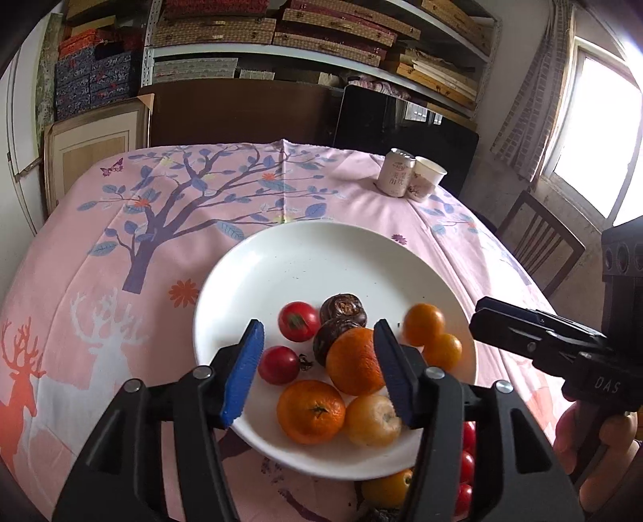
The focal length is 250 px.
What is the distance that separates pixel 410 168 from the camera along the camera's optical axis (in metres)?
0.439

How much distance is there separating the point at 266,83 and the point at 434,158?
1.000 meters

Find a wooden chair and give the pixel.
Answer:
(539,245)

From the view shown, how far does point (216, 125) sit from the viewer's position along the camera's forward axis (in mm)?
916

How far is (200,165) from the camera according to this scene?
0.415m

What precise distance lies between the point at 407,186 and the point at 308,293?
1.181ft

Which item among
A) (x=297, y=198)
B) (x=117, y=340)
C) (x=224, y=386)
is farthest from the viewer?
(x=297, y=198)

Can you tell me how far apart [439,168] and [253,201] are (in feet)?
1.294

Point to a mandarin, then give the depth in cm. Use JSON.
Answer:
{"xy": [311, 411], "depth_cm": 12.8}

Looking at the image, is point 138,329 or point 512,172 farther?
point 512,172

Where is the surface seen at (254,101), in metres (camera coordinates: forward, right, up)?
(0.902, -0.283, 0.728)

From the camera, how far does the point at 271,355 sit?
0.532ft

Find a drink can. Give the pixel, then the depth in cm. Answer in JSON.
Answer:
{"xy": [396, 172], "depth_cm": 44.6}

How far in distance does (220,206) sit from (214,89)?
0.888 meters

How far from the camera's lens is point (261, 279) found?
233 mm

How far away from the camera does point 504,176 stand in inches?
45.09

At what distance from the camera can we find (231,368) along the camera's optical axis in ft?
0.261

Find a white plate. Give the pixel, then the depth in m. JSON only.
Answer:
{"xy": [314, 264], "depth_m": 0.269}

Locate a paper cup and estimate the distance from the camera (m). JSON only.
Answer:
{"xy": [428, 176], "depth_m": 0.447}

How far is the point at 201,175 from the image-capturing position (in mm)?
393

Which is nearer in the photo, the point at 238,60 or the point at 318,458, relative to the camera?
the point at 318,458

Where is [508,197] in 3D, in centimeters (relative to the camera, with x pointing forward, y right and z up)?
(114.6, 117.1, 41.4)
